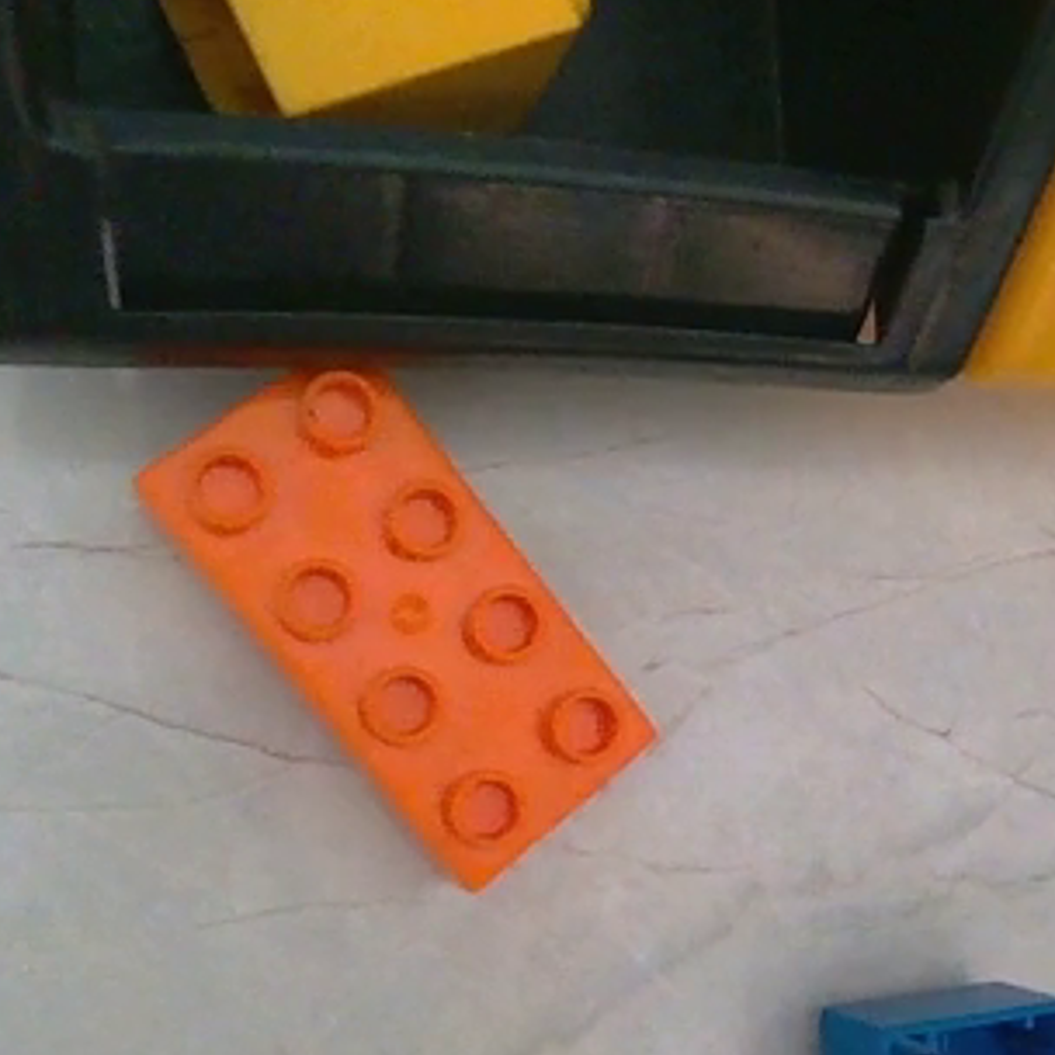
Operator: In this gripper camera view, is the small orange plastic brick @ (314, 501) narrow enough to fit between fingers that open to 7 cm? (yes/no)
Robot: Yes.
Operator: Keeping the camera still, which direction would the small orange plastic brick @ (314, 501) have to move to be centred left-to-right in the image? Answer left or right.
Robot: Right.
